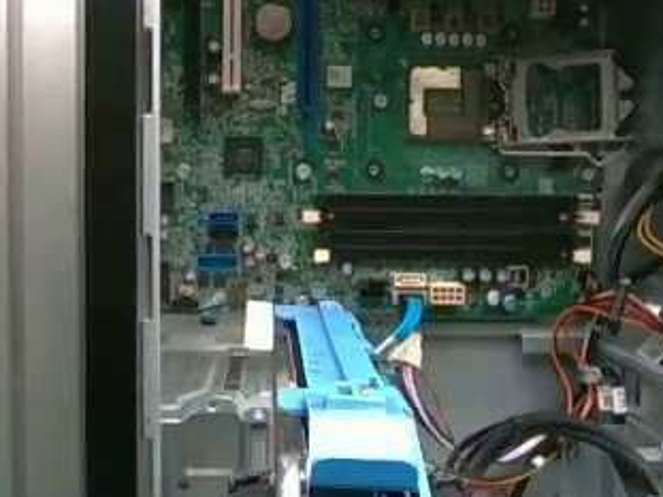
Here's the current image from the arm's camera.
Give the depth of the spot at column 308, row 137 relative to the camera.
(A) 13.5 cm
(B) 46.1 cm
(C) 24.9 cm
(B) 46.1 cm
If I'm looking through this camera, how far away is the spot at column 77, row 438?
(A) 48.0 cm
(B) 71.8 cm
(A) 48.0 cm
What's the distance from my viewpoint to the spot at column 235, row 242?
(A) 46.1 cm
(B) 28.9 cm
(A) 46.1 cm
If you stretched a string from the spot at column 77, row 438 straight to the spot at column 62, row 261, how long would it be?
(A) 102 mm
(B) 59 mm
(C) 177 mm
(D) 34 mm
(A) 102 mm
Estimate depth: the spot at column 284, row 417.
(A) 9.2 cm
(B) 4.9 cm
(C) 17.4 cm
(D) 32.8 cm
(C) 17.4 cm
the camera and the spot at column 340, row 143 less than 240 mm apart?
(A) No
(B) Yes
(A) No
